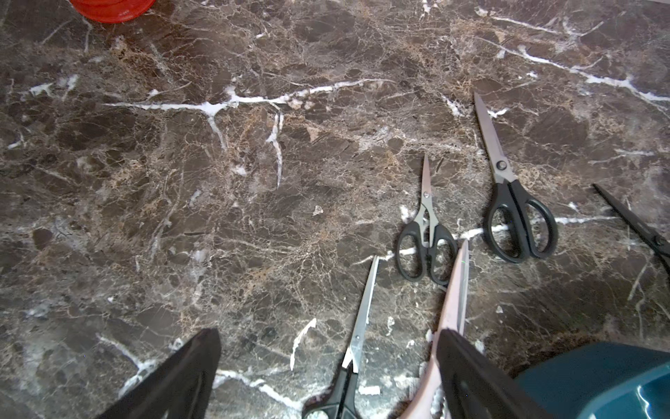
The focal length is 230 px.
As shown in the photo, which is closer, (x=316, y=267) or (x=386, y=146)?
(x=316, y=267)

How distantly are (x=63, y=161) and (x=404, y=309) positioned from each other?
1.100 ft

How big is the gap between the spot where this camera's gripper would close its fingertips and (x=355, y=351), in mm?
123

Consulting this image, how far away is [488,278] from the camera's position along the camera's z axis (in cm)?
22.3

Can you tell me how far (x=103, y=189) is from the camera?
21.2cm

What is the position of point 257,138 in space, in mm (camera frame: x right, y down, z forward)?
(-69, -65, 232)

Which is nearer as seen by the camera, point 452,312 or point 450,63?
point 452,312

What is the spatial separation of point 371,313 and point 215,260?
14.5 centimetres

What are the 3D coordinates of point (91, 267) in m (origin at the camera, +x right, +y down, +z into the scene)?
(-0.201, 0.047, 0.200)

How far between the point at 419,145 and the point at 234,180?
188 millimetres

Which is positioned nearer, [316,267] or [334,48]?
[316,267]

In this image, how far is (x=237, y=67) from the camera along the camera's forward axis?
0.244 m

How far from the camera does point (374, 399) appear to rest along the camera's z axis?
197 millimetres

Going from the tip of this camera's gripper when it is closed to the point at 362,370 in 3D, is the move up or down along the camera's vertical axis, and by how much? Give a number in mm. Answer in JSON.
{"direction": "down", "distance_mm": 78}

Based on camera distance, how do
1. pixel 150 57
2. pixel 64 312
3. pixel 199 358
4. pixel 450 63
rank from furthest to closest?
pixel 450 63, pixel 150 57, pixel 64 312, pixel 199 358

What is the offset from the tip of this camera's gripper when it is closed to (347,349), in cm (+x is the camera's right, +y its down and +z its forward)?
(1.7, 6.1, 10.4)

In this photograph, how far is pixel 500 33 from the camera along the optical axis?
276 millimetres

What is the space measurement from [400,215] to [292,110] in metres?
0.147

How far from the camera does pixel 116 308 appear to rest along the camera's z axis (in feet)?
0.641

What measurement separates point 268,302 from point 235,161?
126 millimetres

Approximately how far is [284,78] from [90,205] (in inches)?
8.31

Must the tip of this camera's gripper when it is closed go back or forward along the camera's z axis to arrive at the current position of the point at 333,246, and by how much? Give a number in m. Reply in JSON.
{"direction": "forward", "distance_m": 0.122}

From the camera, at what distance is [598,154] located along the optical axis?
25.6cm

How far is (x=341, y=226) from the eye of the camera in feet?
0.727

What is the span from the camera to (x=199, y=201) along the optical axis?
21.7 cm

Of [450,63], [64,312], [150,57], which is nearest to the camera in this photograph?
[64,312]

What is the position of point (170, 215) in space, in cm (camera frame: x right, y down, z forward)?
(-14.2, 0.6, 21.2)
